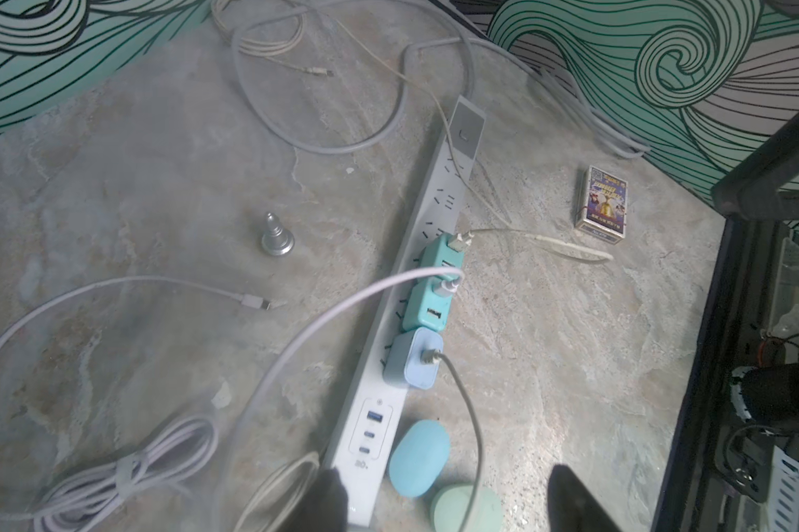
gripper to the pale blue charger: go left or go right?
left

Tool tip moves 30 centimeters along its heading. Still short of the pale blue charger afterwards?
no

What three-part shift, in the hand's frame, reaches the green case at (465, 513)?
right: 1.7 centimeters, down: 19.7 centimeters, forward: 11.1 centimeters

